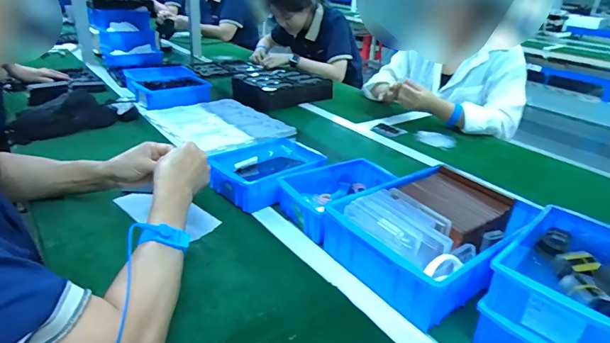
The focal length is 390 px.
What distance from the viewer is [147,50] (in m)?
1.683

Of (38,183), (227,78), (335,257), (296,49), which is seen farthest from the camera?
(296,49)

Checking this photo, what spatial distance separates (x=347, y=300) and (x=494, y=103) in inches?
35.85

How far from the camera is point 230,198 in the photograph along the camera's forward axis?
70.9 cm

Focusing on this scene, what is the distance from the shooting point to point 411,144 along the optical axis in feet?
3.509

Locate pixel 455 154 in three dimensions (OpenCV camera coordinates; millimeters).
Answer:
(393, -44, 1029)

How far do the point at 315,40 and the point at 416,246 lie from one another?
57.70 inches

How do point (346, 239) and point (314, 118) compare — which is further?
point (314, 118)

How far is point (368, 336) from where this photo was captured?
46.7 centimetres

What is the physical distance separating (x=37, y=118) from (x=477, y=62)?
120.9 centimetres

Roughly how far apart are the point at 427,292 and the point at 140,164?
485 millimetres

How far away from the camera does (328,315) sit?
49.6 cm

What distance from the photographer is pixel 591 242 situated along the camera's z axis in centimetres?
49.9

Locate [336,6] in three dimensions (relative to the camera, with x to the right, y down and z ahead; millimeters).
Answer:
(134, -701, 1676)

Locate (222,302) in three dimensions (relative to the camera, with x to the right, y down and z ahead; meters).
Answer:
(-0.105, 0.167, 0.500)

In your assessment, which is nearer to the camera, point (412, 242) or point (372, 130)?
point (412, 242)

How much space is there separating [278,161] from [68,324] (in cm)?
55.2

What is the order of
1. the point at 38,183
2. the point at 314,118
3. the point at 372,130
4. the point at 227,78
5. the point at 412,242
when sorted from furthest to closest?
the point at 227,78 > the point at 314,118 > the point at 372,130 > the point at 38,183 > the point at 412,242

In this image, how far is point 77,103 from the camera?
0.948 m

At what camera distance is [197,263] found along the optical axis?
555 mm

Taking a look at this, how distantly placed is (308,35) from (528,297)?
1.605 m

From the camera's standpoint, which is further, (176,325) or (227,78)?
(227,78)

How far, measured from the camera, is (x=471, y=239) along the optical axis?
0.587m
